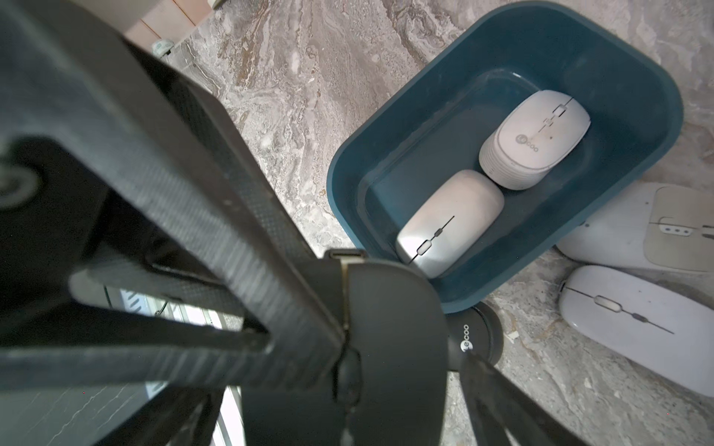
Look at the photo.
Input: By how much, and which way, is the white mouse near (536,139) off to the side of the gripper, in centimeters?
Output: It comes to 17 cm right.
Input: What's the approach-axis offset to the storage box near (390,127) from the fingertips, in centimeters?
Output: The storage box near (390,127): 20 cm.
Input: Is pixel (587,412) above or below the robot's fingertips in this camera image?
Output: In the camera image, pixel (587,412) is below the robot's fingertips.
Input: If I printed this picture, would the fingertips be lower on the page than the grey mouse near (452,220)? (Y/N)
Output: Y.
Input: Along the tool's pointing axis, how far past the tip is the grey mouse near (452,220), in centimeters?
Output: Around 15 cm to go.
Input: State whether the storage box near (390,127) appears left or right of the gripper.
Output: Easy: right.
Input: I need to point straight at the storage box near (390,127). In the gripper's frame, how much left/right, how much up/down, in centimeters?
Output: The gripper should go 4 cm right and 5 cm up.
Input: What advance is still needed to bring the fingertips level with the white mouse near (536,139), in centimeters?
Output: 16 cm forward.
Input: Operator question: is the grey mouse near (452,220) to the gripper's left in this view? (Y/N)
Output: N.
